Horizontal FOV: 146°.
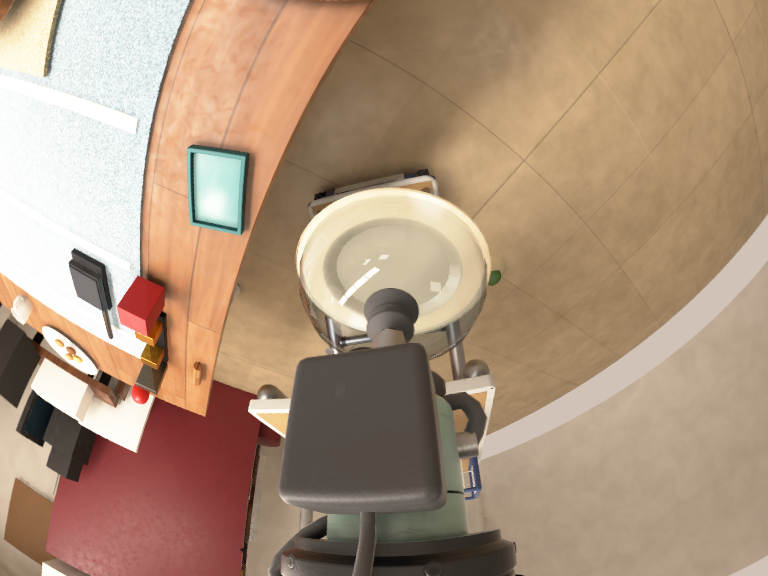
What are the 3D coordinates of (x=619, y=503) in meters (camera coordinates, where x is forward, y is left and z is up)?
(2.251, -2.952, -2.701)

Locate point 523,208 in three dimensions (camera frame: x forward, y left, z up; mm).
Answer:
(1292, -661, 377)

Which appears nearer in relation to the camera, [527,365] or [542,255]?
[542,255]

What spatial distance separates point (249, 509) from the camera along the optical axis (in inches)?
87.70

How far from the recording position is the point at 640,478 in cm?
219.5

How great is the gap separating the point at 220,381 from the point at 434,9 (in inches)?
119.00

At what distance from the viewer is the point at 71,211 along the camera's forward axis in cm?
40.7

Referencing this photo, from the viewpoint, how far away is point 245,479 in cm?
198.7

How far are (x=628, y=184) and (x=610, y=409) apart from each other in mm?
3401

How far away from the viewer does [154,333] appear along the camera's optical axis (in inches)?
24.11

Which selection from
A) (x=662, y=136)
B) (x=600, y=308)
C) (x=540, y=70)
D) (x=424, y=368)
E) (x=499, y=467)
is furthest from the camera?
(x=499, y=467)

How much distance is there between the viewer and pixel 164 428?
6.065ft

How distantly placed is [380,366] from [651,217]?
2054 mm

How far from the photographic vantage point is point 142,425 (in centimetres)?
130.8

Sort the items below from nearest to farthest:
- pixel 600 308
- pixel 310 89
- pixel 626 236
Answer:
pixel 310 89 → pixel 626 236 → pixel 600 308

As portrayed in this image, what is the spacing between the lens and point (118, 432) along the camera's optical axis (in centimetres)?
117.4

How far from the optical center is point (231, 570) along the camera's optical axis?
4.489 ft

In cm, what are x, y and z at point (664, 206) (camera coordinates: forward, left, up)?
(120.7, -168.6, 49.0)

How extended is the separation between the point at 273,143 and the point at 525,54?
3.450 ft

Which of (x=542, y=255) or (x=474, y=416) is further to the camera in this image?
(x=542, y=255)

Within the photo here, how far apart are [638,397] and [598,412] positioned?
2.074 ft

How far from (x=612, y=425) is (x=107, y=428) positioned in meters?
5.14
